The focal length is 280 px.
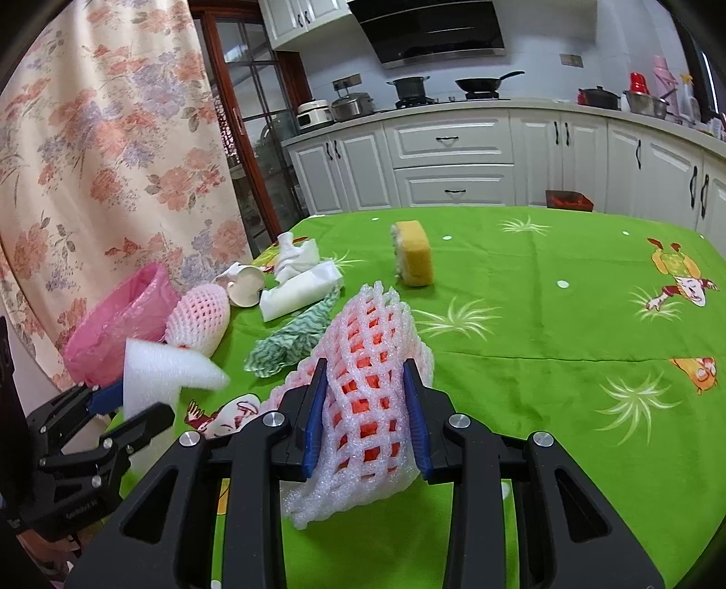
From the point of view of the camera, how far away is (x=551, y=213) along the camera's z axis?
330mm

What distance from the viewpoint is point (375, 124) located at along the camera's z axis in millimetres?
1452

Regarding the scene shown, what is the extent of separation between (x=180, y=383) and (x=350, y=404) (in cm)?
11.4

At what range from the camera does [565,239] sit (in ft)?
0.895

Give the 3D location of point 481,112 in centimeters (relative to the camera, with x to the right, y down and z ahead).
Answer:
(62.1, -100.3, 115.5)

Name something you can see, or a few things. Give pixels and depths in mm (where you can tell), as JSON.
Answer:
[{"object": "floral curtain", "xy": [91, 158]}, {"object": "yellow sponge", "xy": [413, 258], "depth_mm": 248}, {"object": "pink foam fruit net", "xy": [368, 362]}, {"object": "green patterned cloth", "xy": [294, 335], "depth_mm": 213}]

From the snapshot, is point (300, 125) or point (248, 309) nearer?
point (248, 309)

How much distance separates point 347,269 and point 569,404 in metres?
0.273

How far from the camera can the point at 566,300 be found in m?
0.203

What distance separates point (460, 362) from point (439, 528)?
0.116 m

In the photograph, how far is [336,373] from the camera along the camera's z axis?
10.2cm

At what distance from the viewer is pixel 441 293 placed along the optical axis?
0.257 meters

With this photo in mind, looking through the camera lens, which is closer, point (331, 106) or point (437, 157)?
point (437, 157)

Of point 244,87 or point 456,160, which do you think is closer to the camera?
point 456,160

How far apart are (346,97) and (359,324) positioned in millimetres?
2088

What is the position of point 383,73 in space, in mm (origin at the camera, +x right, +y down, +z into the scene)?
(142, -1716, 1609)

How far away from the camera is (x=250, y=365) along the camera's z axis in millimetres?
219

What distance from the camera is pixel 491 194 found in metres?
1.430
